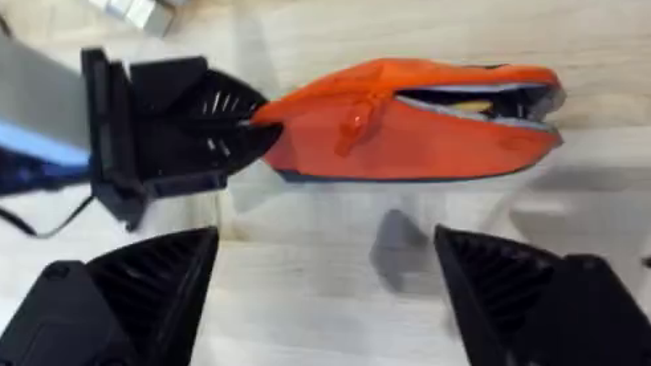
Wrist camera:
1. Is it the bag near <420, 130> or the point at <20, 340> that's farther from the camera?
bag near <420, 130>
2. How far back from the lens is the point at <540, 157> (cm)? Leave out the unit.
33.9
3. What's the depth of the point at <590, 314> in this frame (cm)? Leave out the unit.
12.0
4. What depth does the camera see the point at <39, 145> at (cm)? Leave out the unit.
26.3
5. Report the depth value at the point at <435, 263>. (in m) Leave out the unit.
0.391
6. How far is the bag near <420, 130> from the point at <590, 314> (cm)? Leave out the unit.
22.1
